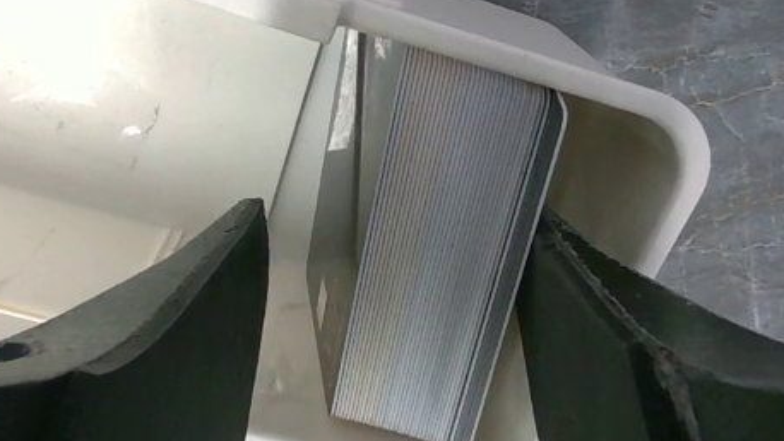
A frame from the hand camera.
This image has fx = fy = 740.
[INFO] gripper approach distance the white rectangular plastic tray at pixel [4, 53] (inches): 1.8
[INFO] hand lateral shift for the white rectangular plastic tray at pixel [4, 53] (inches; positive means right): -3.7
